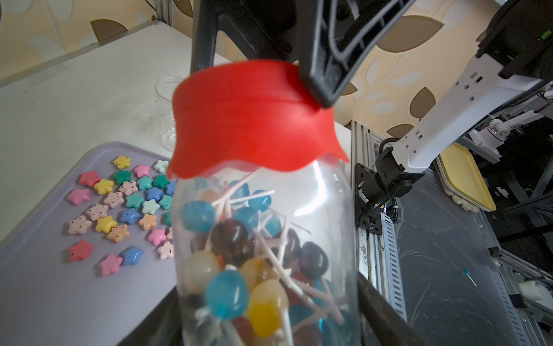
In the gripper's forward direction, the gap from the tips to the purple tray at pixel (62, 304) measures 0.07 m.
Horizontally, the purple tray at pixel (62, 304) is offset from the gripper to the left.
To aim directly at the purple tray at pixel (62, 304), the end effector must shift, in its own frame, down.
